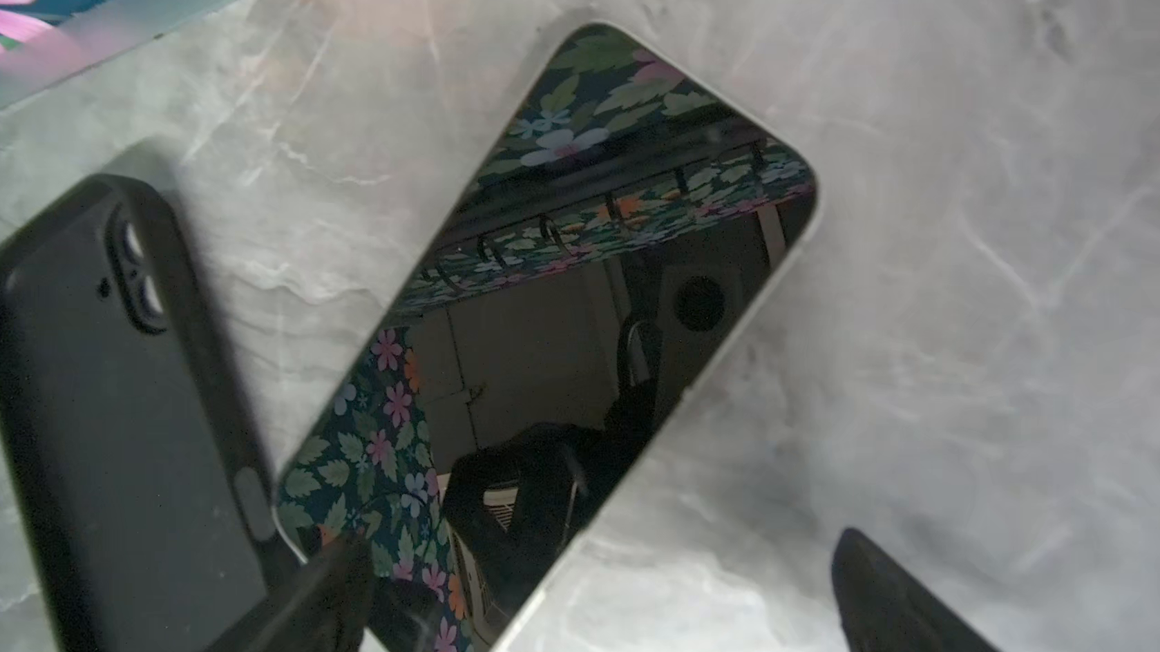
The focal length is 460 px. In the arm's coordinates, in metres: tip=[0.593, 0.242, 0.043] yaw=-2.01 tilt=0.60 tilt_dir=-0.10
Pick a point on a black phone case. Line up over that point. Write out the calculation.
Black phone case: at (131, 447)
Going straight down, the gripper lands at: (606, 520)
Offset right in the picture: about -0.137 m
Offset up in the picture: about 0.013 m
Picture right, in the arm's axes = (cos(yaw), sin(yaw)) = (cos(-2.01), sin(-2.01)) = (-0.425, -0.905)
Picture up, in the arm's axes = (-sin(yaw), cos(yaw)) = (0.905, -0.425)
Move = offset right * picture right + offset up * picture up = -0.137 * (-0.425, -0.905) + 0.013 * (0.905, -0.425) = (0.070, 0.118) m
New position = tip + move = (0.593, 0.242) + (0.070, 0.118) = (0.663, 0.360) m
Distance to move = sqrt(0.070^2 + 0.118^2) = 0.137 m
Lined up to begin with (within 0.02 m)? 0.137 >= 0.02, so no
